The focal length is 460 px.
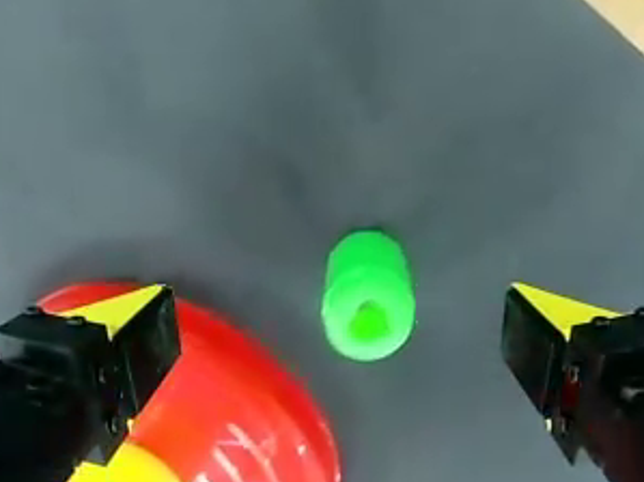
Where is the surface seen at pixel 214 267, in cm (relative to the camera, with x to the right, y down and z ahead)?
(-4.1, 1.1, 17.2)

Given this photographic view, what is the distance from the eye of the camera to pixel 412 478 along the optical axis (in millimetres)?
189

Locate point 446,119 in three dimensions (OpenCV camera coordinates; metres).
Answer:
(0.044, -0.042, 0.153)

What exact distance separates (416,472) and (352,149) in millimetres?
147

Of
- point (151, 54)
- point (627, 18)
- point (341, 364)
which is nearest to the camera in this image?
point (151, 54)

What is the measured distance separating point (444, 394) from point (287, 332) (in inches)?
2.70

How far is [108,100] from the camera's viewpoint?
0.530ft

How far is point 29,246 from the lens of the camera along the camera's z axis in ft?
0.59

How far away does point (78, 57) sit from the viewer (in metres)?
0.16

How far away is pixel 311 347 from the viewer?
17.6 cm

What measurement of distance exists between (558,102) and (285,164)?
10.5cm

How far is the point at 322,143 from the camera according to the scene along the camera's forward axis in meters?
0.16

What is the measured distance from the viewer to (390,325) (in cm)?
12.1

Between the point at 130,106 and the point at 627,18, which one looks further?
the point at 627,18

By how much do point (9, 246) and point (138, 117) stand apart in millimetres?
97

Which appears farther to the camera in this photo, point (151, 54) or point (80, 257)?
point (80, 257)

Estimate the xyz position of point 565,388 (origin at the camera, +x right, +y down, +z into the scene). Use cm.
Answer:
(4.6, 3.1, 7.7)

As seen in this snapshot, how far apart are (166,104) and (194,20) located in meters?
0.03

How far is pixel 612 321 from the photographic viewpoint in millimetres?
76

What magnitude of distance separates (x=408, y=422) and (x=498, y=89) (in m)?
0.14

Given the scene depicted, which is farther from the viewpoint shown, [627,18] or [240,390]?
[627,18]

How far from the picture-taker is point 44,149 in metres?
0.17

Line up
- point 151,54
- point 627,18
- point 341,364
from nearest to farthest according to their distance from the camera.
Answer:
point 151,54 < point 341,364 < point 627,18
